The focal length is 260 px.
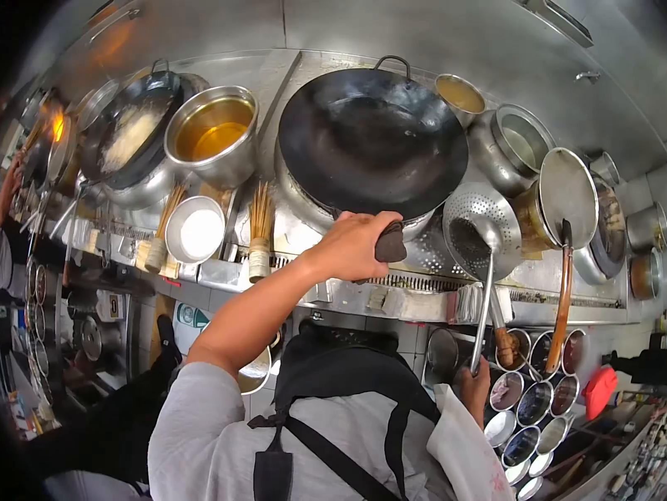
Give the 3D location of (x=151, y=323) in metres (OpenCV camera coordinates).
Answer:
(-1.243, 0.468, 1.353)

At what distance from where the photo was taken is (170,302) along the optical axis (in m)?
1.395

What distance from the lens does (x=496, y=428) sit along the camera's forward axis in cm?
51.1

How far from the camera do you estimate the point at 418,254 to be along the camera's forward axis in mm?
698

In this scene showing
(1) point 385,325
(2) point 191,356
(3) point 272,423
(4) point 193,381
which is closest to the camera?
(3) point 272,423

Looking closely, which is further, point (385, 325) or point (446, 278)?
point (385, 325)

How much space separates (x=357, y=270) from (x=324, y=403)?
18.3 centimetres

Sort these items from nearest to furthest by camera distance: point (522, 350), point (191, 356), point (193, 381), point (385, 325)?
point (193, 381), point (191, 356), point (522, 350), point (385, 325)

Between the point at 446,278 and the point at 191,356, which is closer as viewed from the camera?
the point at 191,356

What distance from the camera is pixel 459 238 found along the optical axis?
64.7 cm

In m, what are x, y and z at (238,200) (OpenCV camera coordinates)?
(-0.283, -0.146, 0.710)

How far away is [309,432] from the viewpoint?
0.661ft

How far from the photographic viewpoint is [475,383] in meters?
0.435

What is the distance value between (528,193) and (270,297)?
2.355 feet

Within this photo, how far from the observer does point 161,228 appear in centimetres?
61.9

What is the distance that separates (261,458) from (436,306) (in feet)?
1.831

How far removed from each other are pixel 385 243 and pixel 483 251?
462 mm

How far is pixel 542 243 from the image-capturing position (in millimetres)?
534

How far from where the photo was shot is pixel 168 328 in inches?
53.50

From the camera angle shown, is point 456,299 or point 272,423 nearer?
point 272,423

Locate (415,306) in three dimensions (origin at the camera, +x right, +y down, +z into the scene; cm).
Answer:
(20.4, 13.9, 60.8)

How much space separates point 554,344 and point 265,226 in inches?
30.96

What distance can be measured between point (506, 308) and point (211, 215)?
2.621ft
